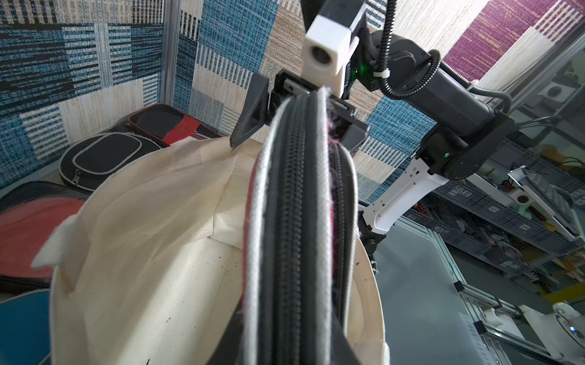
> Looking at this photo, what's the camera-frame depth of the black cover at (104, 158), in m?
0.451 m
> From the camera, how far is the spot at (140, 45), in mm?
572 mm
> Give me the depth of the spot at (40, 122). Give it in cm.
41.4 cm
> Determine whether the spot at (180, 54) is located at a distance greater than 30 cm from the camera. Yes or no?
yes
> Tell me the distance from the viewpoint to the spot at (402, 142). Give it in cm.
71.5 cm
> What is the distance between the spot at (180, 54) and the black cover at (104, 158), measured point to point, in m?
0.422 m
